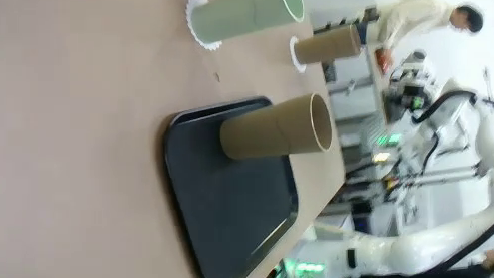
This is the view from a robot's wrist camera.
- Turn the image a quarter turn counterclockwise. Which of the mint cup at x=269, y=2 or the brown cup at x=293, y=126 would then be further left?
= the mint cup
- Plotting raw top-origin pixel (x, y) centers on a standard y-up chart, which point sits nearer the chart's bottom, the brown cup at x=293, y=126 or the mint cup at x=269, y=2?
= the mint cup
